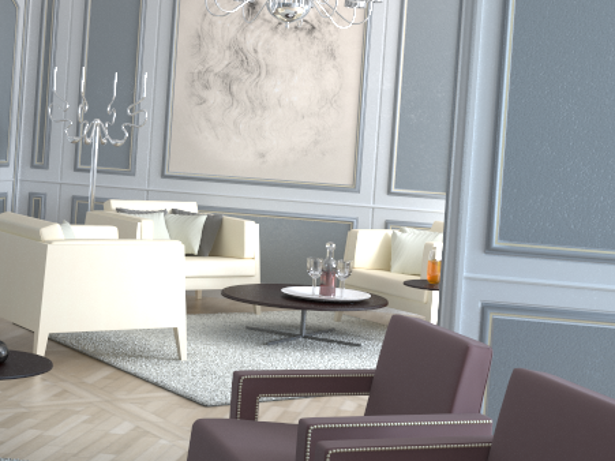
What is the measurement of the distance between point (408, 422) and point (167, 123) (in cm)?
534

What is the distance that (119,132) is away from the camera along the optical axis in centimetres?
787

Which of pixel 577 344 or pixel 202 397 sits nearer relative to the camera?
pixel 577 344

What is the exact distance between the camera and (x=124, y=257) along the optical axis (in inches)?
213

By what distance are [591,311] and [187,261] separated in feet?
11.1

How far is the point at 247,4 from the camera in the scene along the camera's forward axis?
7662 millimetres

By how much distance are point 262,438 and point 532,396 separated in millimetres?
742

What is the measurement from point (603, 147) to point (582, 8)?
1.47ft

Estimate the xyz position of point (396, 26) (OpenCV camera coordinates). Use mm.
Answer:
(556, -1278, 7505)

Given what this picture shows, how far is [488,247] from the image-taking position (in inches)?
152

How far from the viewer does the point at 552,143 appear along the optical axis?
12.5 ft

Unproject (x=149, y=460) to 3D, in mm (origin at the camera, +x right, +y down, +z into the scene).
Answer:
(-506, 736, 3971)

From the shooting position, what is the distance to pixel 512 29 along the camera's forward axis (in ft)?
12.5

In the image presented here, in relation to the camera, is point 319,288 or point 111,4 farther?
point 111,4

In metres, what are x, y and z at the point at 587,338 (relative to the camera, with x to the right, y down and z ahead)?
(0.89, 0.34, 3.84)

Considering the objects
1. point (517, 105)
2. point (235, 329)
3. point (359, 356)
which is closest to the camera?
point (517, 105)

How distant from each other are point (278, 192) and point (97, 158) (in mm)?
1154

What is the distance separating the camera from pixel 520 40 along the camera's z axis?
3.82 m

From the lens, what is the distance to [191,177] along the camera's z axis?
779cm

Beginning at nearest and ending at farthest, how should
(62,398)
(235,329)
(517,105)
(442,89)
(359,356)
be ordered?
(517,105)
(62,398)
(359,356)
(235,329)
(442,89)

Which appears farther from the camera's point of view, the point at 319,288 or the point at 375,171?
the point at 375,171

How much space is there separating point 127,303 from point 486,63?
2.26 metres

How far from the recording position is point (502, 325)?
389cm
